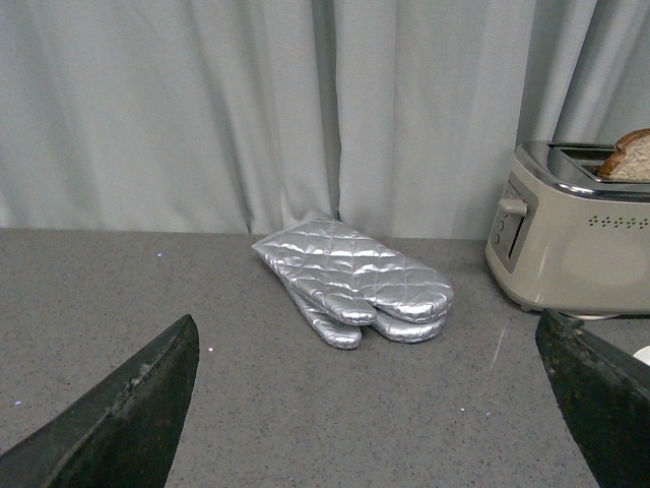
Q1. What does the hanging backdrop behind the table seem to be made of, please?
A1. Fabric

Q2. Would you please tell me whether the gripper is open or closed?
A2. Open

Q3. Which of the point at <581, 138> and the toaster at <569, 239> is at the front, depth-wise? Answer in a sentence.
A3. Between the point at <581, 138> and the toaster at <569, 239>, the one more in the foreground is the toaster at <569, 239>.

Q4. quick check: the point at <601, 280> or the point at <460, 269> closer to cam? Answer in a sentence.
A4. Between the point at <601, 280> and the point at <460, 269>, the one closer to the camera is the point at <601, 280>.

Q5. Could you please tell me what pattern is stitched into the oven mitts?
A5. A quilted diamond pattern

Q6. How much more distant than the point at <481, 431> is the point at <419, 306>? Answer in a sentence.
A6. The depth of the point at <419, 306> exceeds that of the point at <481, 431> by 8.6 centimeters.

